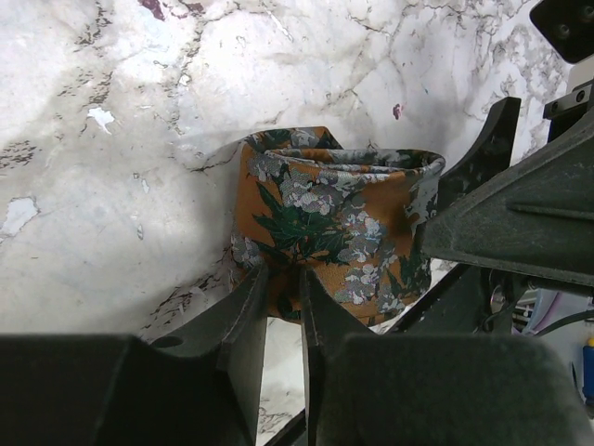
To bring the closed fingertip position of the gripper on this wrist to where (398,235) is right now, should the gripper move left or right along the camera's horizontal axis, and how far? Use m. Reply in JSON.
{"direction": "right", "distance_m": 0.048}

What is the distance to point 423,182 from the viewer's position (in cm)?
15.0

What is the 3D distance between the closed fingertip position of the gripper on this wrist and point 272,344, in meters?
0.058

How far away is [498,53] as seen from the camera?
1.028 feet

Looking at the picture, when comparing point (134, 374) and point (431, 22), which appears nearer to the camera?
point (134, 374)

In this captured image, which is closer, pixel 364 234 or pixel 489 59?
pixel 364 234

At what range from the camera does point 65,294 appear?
0.125 metres

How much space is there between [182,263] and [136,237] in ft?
0.072

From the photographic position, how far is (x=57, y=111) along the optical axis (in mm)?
118

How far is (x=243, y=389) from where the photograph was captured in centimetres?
8.1

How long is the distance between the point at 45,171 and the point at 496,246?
160 mm

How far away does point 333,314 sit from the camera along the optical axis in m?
0.092

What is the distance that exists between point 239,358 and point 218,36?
131 mm

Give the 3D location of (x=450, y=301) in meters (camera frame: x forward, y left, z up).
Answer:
(0.311, -0.129, -0.063)

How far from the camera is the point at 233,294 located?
0.109 metres

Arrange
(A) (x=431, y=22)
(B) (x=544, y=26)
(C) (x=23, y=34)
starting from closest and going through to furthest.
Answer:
(C) (x=23, y=34) < (B) (x=544, y=26) < (A) (x=431, y=22)

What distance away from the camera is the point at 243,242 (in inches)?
5.63

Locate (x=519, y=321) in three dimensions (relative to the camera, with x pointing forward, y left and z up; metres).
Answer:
(0.433, -0.264, -0.112)

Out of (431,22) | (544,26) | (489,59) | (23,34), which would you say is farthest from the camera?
(489,59)

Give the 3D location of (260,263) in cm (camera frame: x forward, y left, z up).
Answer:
(14.2, 1.5, -1.4)

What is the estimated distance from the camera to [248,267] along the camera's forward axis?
5.70 inches

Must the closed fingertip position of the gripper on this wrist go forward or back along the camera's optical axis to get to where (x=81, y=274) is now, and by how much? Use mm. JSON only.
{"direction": "back", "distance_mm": 21}

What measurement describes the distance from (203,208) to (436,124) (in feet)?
0.620

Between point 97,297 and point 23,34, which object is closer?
point 23,34

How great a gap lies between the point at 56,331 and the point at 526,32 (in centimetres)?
43.5

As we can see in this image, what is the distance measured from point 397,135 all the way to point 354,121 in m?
0.043

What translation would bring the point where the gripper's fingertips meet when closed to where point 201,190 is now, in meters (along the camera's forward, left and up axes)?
(0.004, 0.035, 0.035)
